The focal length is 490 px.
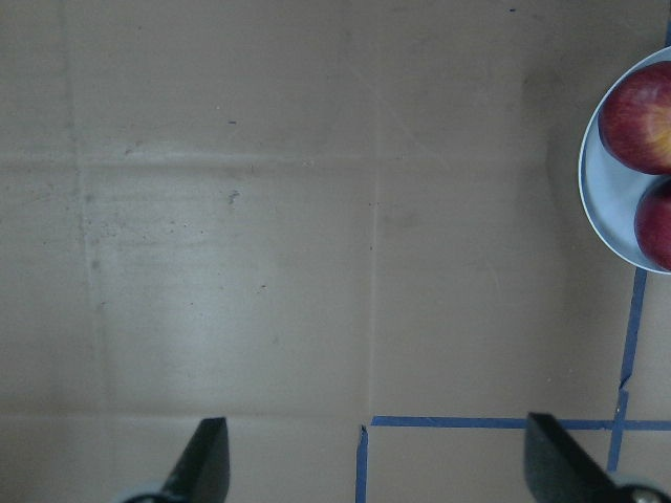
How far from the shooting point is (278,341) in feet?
1.440

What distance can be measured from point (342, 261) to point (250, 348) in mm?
116

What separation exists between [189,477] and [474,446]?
1.324 ft

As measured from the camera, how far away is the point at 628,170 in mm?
395

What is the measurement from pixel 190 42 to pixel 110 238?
178mm

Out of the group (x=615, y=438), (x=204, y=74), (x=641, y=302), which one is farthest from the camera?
(x=615, y=438)

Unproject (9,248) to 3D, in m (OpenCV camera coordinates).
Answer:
(-0.287, -0.004, 0.426)

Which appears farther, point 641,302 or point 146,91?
point 641,302

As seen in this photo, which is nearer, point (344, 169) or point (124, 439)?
point (344, 169)

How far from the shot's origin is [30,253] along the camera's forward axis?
1.398 feet

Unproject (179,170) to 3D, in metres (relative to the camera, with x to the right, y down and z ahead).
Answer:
(-0.132, -0.070, 0.410)

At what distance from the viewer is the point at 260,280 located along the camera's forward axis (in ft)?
1.404

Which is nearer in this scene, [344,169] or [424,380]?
[344,169]

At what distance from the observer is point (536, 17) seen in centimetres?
38.0

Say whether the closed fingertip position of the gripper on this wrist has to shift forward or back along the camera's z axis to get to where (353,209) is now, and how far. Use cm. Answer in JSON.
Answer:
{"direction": "forward", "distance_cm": 25.3}

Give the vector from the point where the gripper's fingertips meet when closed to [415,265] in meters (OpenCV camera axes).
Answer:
(0.056, -0.047, 0.262)

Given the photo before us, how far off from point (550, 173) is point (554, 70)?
0.267 ft

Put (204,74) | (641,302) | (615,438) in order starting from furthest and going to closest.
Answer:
(615,438) > (641,302) > (204,74)

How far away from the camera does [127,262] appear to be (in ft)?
1.398

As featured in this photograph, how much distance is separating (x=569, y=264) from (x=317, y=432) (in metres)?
0.273

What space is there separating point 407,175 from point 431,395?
0.202m

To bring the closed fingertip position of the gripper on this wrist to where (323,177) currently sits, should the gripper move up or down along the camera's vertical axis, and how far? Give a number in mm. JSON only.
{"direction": "up", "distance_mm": 121}

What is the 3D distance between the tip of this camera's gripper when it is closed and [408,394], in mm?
301

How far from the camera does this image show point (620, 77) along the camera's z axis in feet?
1.272

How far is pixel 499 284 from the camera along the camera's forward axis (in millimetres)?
425

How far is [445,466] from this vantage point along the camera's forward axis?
1.517 feet

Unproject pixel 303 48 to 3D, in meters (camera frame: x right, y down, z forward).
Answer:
(-0.027, -0.163, 0.388)
